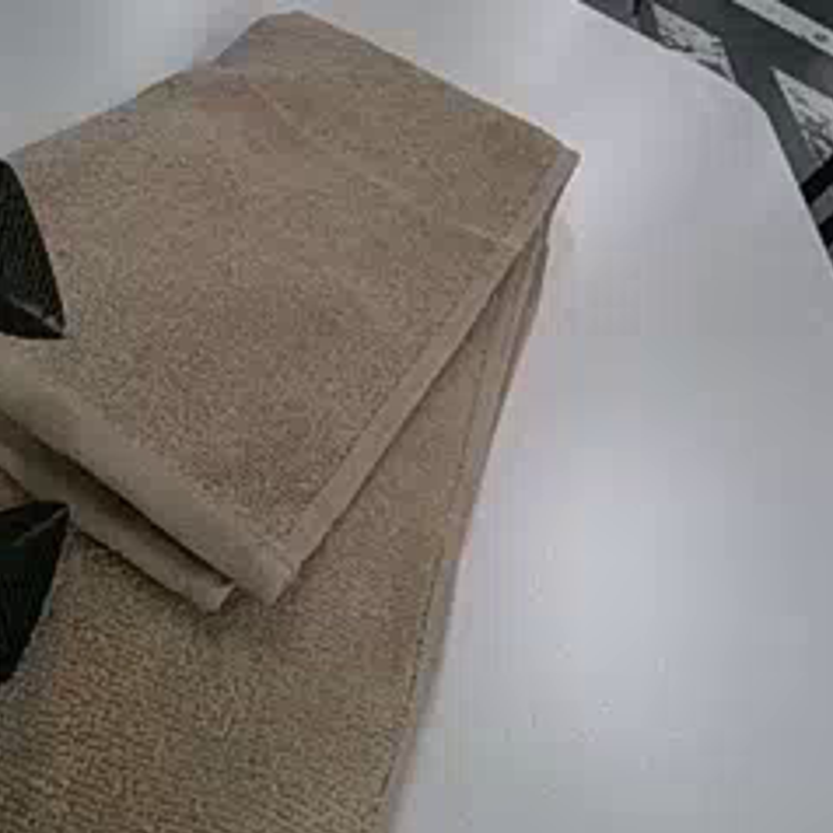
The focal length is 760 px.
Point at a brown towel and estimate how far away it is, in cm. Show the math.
Position in the image: (295, 211)
Opposite edges: (53, 138), (414, 404)
Size in the image = sqrt((414 - 53)**2 + (404 - 138)**2) = 448 px
Real size ~ 16.4 cm
Depth = focal length * real size / size in the image = 760 * 16.4 / 448 = 27.8 cm
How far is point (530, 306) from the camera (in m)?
0.343
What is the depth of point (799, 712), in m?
0.268
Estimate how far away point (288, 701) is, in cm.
19.6
